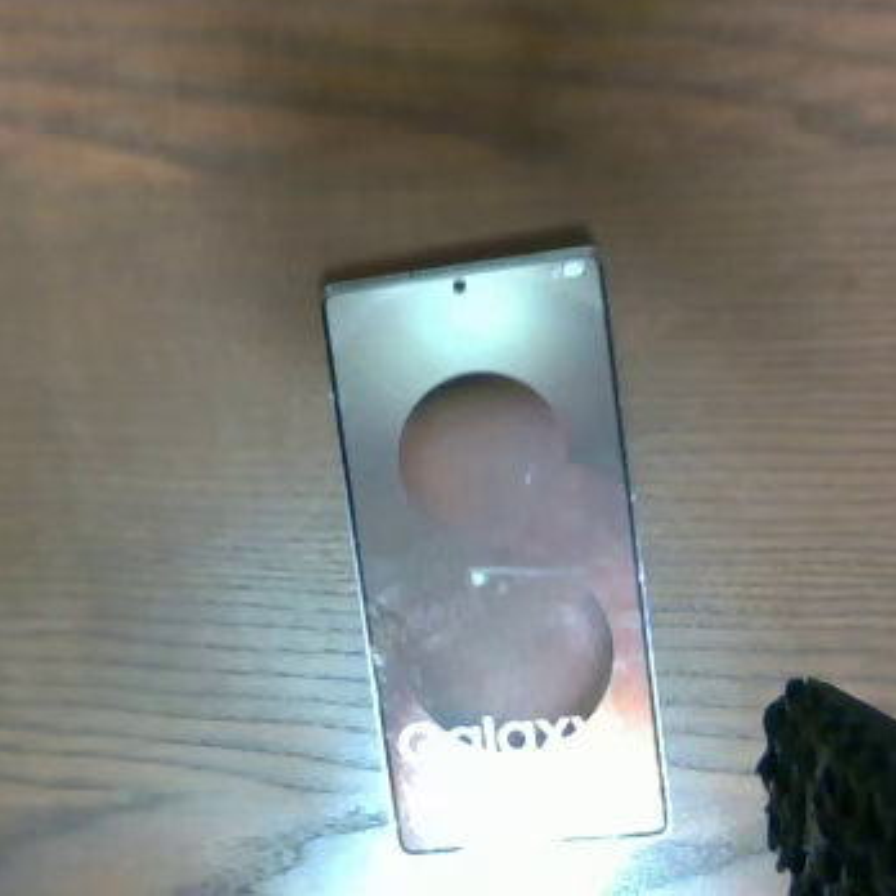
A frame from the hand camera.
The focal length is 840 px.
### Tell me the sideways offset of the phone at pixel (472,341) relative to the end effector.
That's 0.027m right.

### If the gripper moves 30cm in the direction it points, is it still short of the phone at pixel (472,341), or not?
no

